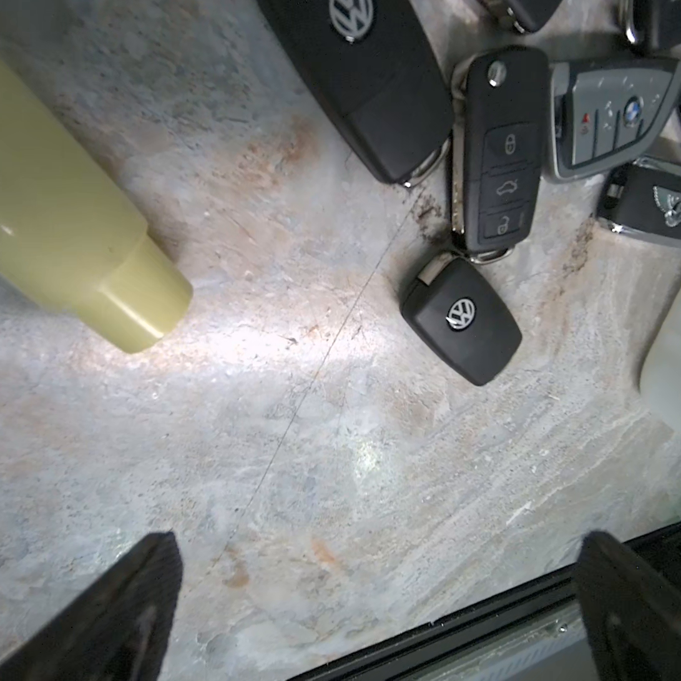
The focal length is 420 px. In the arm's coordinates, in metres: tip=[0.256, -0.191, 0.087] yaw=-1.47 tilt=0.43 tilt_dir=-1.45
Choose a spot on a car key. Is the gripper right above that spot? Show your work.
Car key: at (338, 11)
Spot straight below the gripper: (287, 366)
Offset right in the picture ~ 0.018 m
Offset up in the picture ~ 0.104 m
Picture right, in the arm's axes = (cos(yaw), sin(yaw)) = (cos(-1.47), sin(-1.47)) = (0.101, -0.995)
Picture up, in the arm's axes = (-sin(yaw), cos(yaw)) = (0.995, 0.101)
Move = offset right * picture right + offset up * picture up = 0.018 * (0.101, -0.995) + 0.104 * (0.995, 0.101) = (0.105, -0.007) m
Target = tip + move = (0.256, -0.191) + (0.105, -0.007) = (0.361, -0.198) m
Length of the move = sqrt(0.105**2 + (-0.007)**2) = 0.105 m
Lined up (within 0.02 m)? 0.105 >= 0.02, so no
